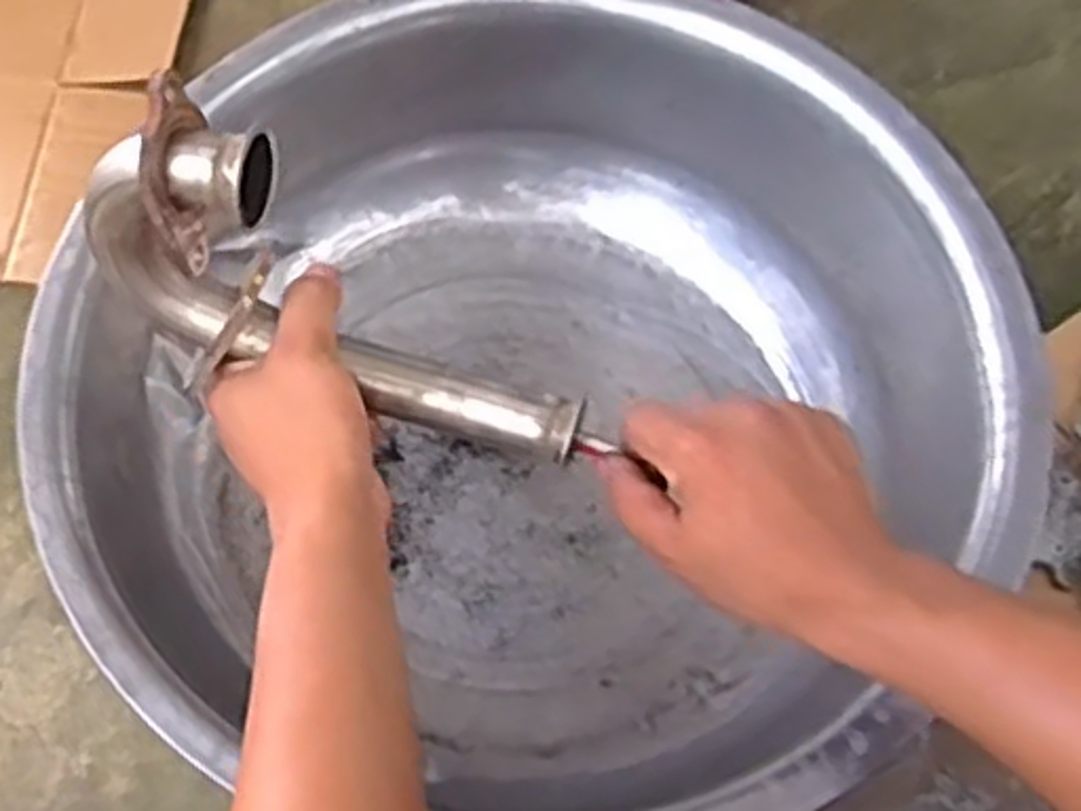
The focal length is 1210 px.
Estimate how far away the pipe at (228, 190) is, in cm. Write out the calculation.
Edges: (149, 86), (571, 458)
Actual size ≈ 24.8 cm
Size in pixels = sqrt((571 - 149)^2 + (458 - 86)^2) = 563 px
Distance from the camera = focal length * actual size / size in pixels = 1210 * 24.8 / 563 = 53.3 cm
